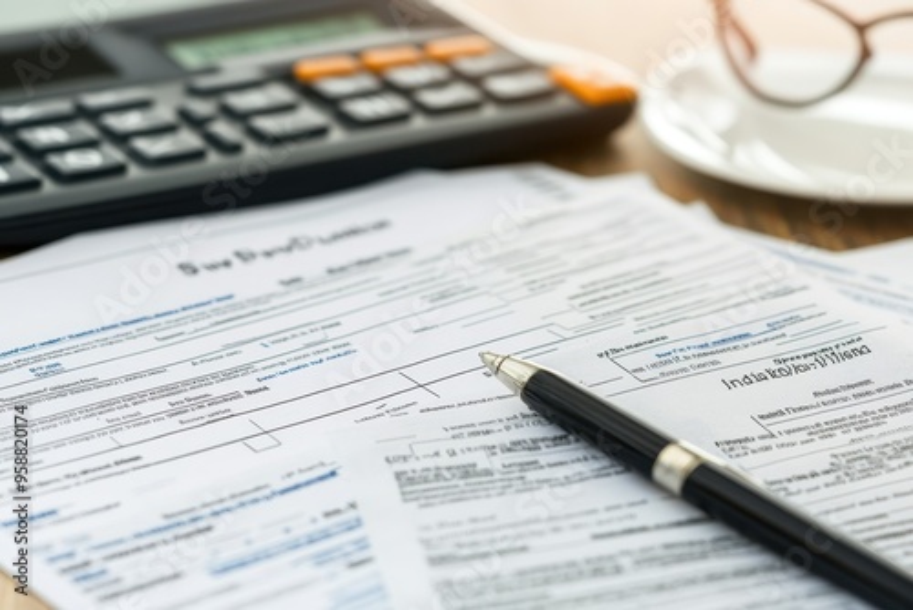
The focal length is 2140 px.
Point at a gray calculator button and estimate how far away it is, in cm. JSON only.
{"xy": [57, 137], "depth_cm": 37.3}
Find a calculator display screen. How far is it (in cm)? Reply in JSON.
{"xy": [269, 39], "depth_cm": 42.6}
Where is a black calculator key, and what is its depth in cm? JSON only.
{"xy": [84, 163], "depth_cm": 36.8}
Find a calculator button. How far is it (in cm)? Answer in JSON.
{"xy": [592, 86], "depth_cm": 40.9}
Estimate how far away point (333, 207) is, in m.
0.385
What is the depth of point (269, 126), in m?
0.384
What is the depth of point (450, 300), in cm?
35.1
